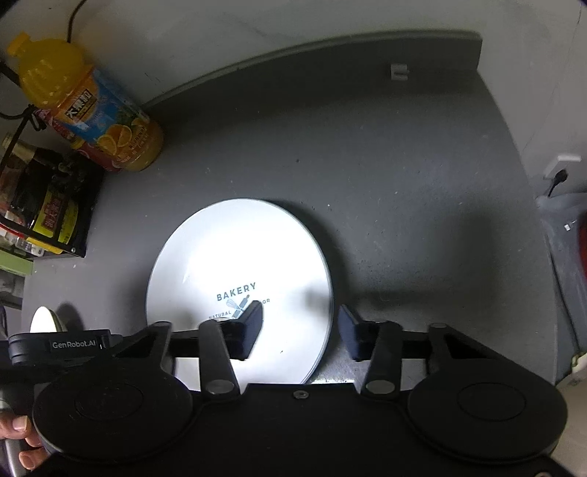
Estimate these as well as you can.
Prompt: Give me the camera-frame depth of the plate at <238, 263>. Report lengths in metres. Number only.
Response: 0.230

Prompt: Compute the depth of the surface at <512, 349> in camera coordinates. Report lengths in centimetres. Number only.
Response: 15.2

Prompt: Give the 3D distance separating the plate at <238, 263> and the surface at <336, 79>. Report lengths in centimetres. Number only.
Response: 23.2

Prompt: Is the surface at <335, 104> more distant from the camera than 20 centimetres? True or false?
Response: true

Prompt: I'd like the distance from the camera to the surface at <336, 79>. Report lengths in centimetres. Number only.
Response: 27.5

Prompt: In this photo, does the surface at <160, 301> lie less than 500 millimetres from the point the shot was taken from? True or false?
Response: true

